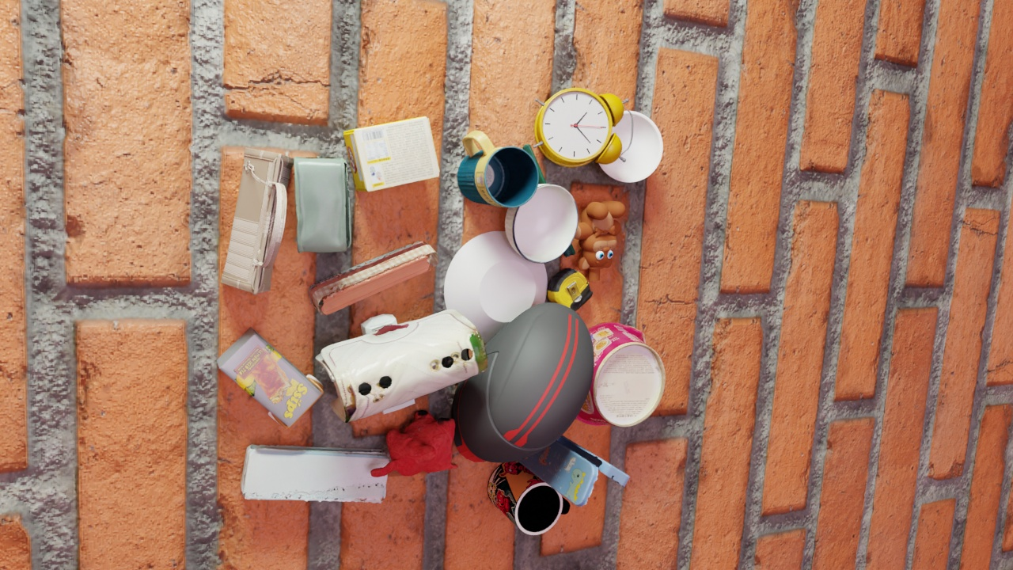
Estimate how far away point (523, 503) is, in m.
1.092
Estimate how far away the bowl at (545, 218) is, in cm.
108.2
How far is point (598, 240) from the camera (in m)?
1.109
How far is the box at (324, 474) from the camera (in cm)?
101.0
